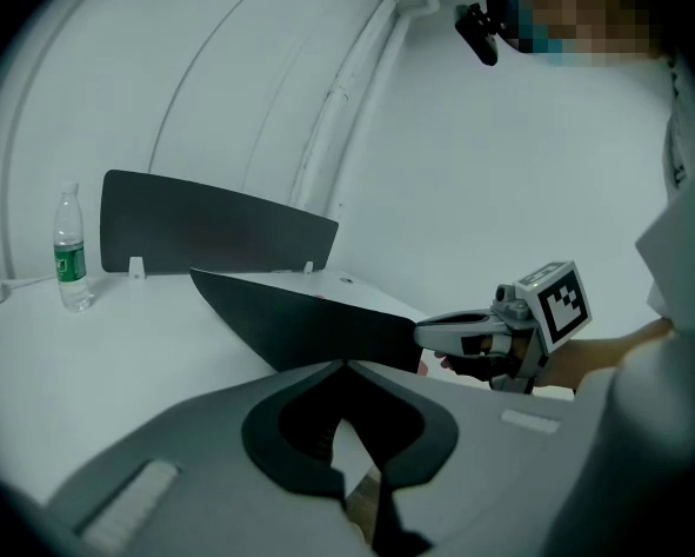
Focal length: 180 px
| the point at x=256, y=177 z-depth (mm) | 540 |
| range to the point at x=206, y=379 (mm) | 188 |
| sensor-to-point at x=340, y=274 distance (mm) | 934 |
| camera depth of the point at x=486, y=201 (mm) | 616 |
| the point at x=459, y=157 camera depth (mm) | 649 |
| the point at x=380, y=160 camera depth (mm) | 860 |
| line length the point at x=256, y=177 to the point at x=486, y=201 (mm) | 918 |
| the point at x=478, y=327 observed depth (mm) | 155 |
